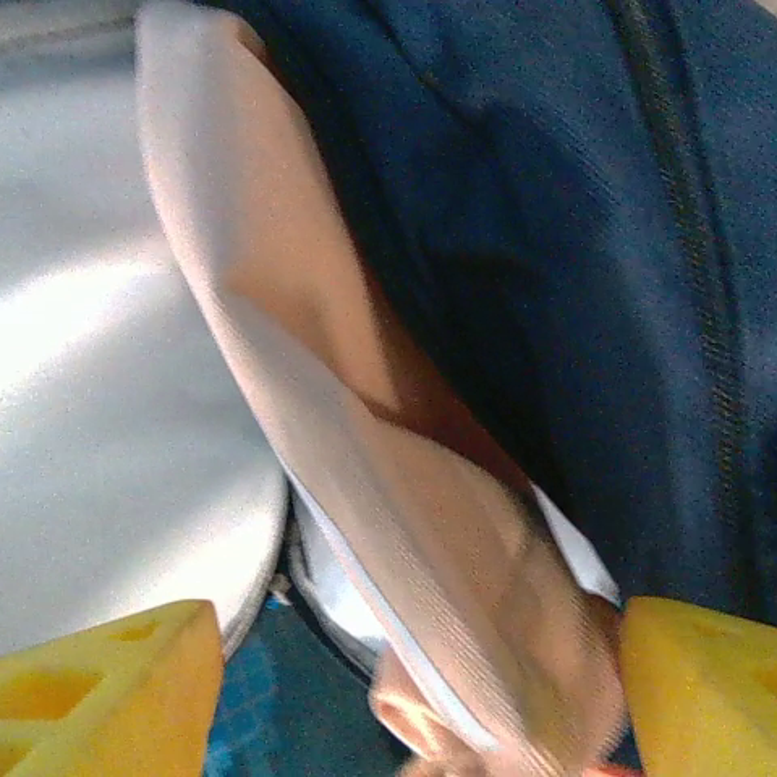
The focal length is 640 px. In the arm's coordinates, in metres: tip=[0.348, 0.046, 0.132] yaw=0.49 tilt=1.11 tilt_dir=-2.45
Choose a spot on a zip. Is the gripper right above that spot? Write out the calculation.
Zip: pixel (675, 149)
Going straight down, the gripper lands at: (426, 627)
Gap right in the picture ≈ -0.028 m (as if seen from straight overhead; perspective puts the point's pixel right of the landing spot)
Gap up in the picture ≈ 0.054 m
Picture right, in the arm's axes = (cos(yaw), sin(yaw)) = (cos(0.49), sin(0.49)) = (0.882, 0.471)
Picture up, in the arm's axes = (-sin(yaw), cos(yaw)) = (-0.471, 0.882)
Move = gap right · picture right + gap up · picture up = -0.028 · (0.882, 0.471) + 0.054 · (-0.471, 0.882) = (-0.050, 0.034) m
Goal = tip + move = (0.348, 0.046) + (-0.050, 0.034) = (0.298, 0.080) m
Distance to move = √((-0.050)² + 0.034²) = 0.060 m
Lined up (within 0.02 m)? 0.060 ≥ 0.02, so no
